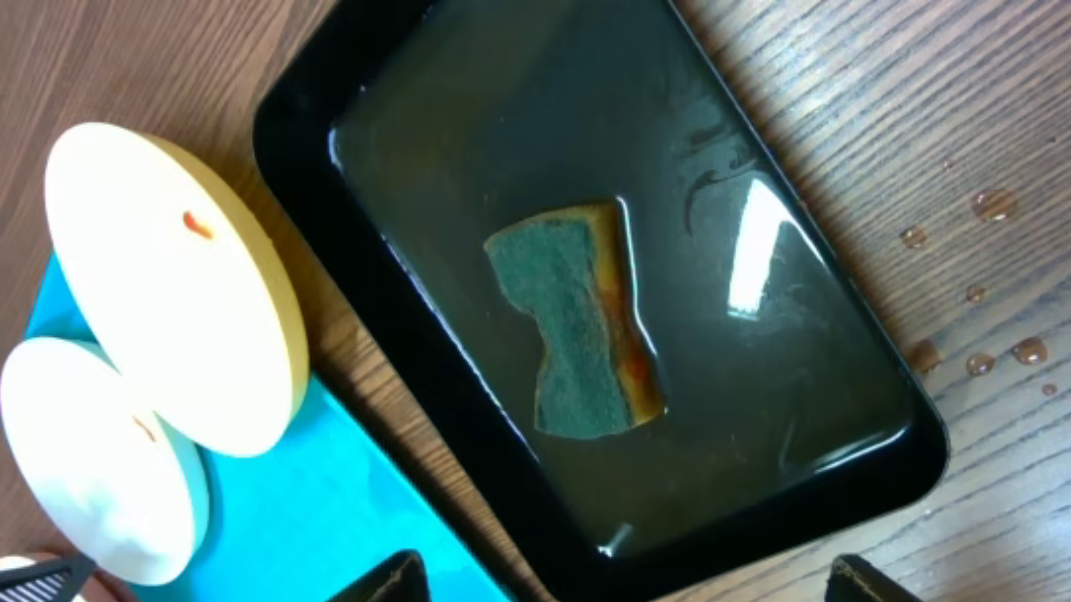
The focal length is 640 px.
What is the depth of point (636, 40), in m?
0.243
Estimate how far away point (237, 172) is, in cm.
34.2
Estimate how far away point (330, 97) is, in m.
0.288
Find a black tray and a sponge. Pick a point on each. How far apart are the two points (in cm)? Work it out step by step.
Black tray: pixel (464, 115), depth ≈ 27.8 cm
Sponge: pixel (557, 255), depth ≈ 25.5 cm
Difference across the image ≈ 7.8 cm
Depth difference = 27.8 - 25.5 = 2.3 cm
Straight-line distance = sqrt(difference across the image^2 + depth difference^2) = sqrt(7.8^2 + 2.3^2) = 8.1 cm
